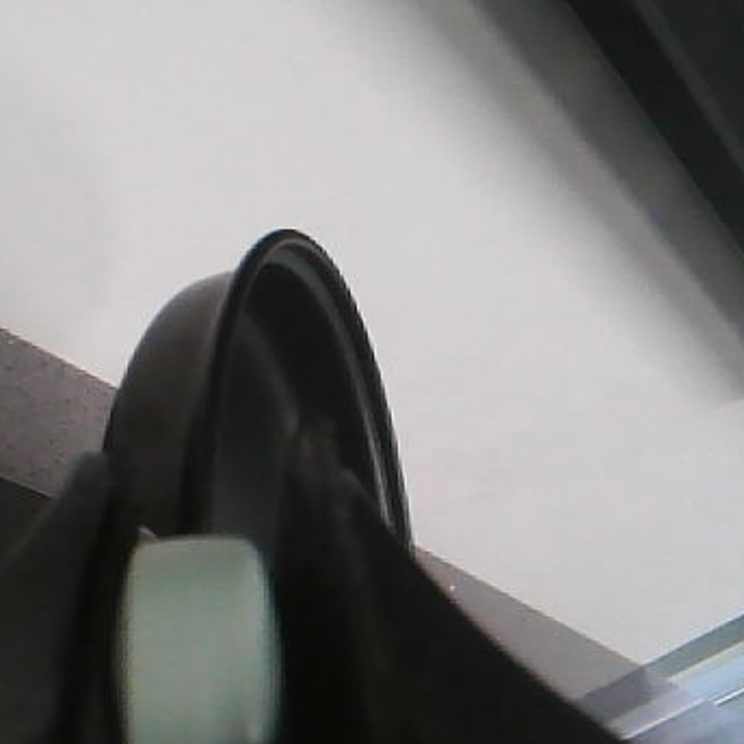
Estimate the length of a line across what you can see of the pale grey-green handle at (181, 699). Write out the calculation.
True span ~ 1.3 cm
Opposite edges: (120, 699), (280, 699)
Span in the image = 280 - 120 = 160 px
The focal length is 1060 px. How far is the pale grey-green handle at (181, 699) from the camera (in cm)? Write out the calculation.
Depth = focal length * true span / span in the image = 1060 * 1.3 / 160 = 8.6 cm
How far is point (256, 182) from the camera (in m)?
0.519
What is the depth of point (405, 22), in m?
0.471
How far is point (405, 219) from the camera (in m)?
0.563
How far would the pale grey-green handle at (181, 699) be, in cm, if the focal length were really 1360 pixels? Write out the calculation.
Depth = focal length * true span / span in the image = 1360 * 1.3 / 160 = 11.1 cm
